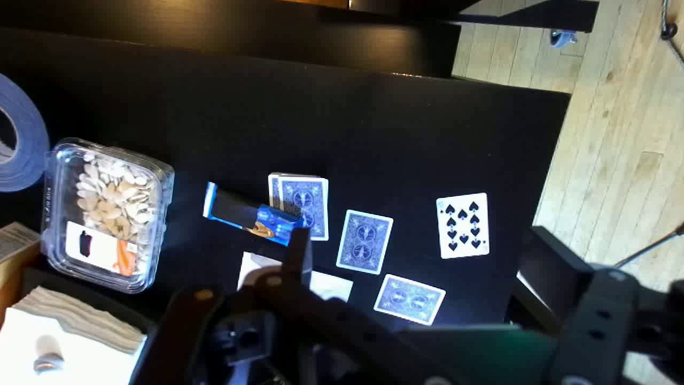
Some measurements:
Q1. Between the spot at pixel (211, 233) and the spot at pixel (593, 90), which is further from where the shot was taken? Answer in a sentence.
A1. It's the spot at pixel (593, 90).

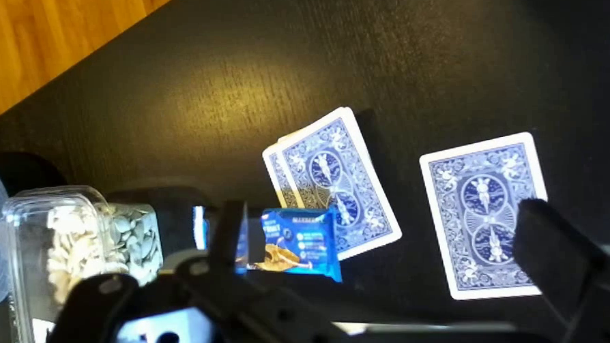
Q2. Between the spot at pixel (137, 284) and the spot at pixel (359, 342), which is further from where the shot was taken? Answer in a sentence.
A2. It's the spot at pixel (137, 284).

